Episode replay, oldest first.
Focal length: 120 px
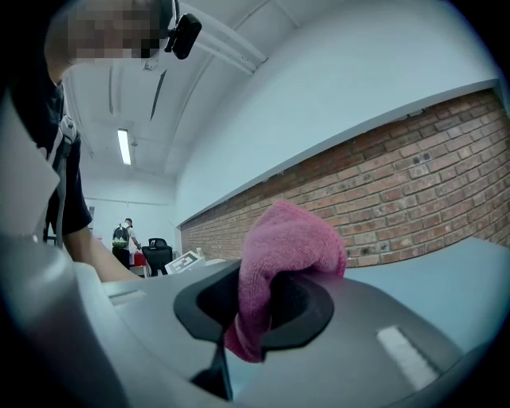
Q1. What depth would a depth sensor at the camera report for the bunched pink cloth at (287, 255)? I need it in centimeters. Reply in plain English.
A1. Around 6.9 centimeters.

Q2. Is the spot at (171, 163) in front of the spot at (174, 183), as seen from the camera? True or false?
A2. True

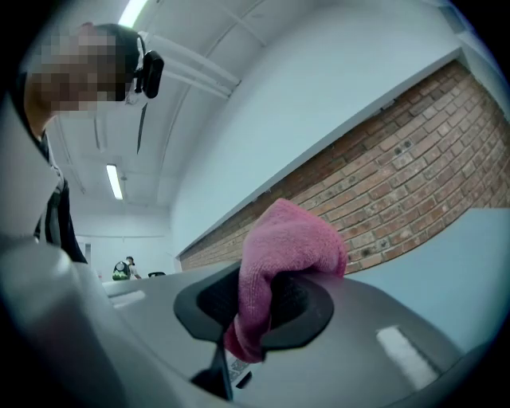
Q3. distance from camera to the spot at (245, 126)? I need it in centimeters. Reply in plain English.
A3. About 94.2 centimeters.

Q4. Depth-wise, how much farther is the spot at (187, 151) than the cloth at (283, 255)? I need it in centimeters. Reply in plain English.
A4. The spot at (187, 151) sits 211.0 centimeters further back.

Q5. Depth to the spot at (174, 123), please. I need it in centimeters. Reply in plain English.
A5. The camera is 158.6 centimeters from the spot at (174, 123).

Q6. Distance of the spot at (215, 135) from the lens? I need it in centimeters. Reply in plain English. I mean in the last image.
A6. 136.4 centimeters.

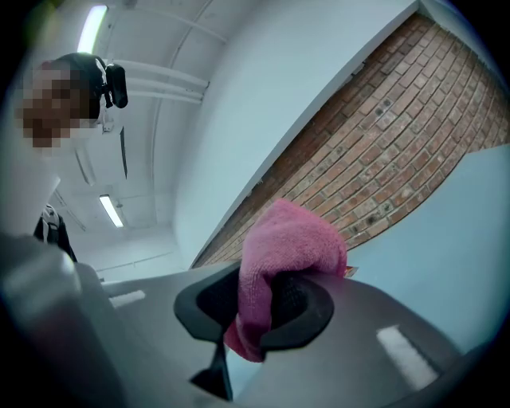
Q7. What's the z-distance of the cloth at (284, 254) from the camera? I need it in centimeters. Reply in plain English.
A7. About 7.6 centimeters from the camera.

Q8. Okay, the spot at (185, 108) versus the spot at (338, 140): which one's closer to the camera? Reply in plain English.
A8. The spot at (338, 140), by the look of it.

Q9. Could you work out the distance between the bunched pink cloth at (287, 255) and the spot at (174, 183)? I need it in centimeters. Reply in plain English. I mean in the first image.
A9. Approximately 454.4 centimeters.

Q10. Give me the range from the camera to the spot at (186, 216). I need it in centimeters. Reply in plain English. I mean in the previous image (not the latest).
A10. About 191.1 centimeters from the camera.

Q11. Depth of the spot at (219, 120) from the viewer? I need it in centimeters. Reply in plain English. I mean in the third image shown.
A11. 95.0 centimeters.

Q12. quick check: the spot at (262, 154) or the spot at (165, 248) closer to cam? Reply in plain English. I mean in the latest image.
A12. The spot at (262, 154).

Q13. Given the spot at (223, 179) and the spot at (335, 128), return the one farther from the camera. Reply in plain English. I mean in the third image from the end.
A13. It would be the spot at (223, 179).

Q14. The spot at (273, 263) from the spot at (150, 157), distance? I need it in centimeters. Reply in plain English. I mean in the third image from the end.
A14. Straight line: 411.0 centimeters.

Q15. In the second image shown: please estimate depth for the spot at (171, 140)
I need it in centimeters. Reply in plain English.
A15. Depth: 181.5 centimeters.

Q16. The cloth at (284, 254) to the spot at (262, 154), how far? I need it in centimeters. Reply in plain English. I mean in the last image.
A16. They're about 66.4 centimeters apart.

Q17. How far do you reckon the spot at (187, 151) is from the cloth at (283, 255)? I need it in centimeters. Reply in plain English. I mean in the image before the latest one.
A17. About 276.7 centimeters apart.

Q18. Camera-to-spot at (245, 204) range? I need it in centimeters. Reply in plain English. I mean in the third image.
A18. It's roughly 101.1 centimeters from the lens.

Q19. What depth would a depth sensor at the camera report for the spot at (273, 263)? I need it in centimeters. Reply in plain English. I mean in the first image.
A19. Around 6.9 centimeters.

